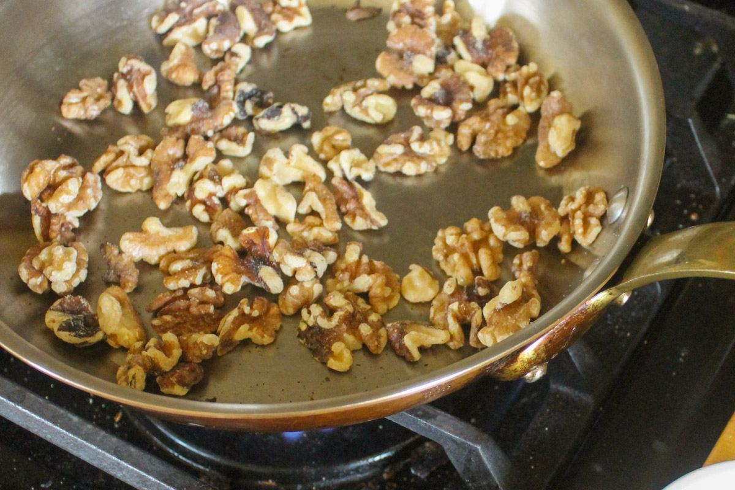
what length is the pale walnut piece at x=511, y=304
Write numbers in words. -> three centimetres
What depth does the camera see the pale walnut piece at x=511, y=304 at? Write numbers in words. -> twenty-eight centimetres
